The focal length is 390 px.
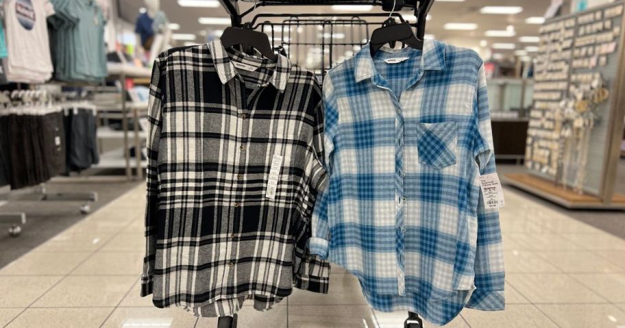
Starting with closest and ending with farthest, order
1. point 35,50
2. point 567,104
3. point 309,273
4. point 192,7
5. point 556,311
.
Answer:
point 309,273
point 556,311
point 35,50
point 567,104
point 192,7

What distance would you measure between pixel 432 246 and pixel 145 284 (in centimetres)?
100

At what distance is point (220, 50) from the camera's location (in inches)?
50.5

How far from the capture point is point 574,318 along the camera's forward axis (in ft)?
6.78

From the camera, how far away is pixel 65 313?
2008mm

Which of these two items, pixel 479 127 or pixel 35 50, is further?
pixel 35 50

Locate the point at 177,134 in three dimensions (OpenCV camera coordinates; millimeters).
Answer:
(-435, -95, 1270)

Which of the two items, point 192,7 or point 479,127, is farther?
point 192,7

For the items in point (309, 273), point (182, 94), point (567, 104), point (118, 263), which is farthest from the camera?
point (567, 104)

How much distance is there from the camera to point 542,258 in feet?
9.37

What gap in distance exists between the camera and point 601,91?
4062mm

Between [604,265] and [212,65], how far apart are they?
2980mm

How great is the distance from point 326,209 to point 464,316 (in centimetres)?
114

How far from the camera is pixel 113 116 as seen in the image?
17.1 ft

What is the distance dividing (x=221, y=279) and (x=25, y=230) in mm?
2824

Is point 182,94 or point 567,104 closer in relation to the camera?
point 182,94

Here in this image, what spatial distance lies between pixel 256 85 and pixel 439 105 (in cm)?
62

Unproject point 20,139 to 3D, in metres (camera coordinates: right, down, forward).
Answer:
(-2.24, -0.19, 3.03)

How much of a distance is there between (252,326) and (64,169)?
262 cm

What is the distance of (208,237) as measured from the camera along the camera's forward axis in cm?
133

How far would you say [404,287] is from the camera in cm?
141

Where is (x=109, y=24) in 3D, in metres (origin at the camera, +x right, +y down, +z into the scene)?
(-4.92, -3.37, 9.56)

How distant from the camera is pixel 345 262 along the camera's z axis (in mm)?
1430
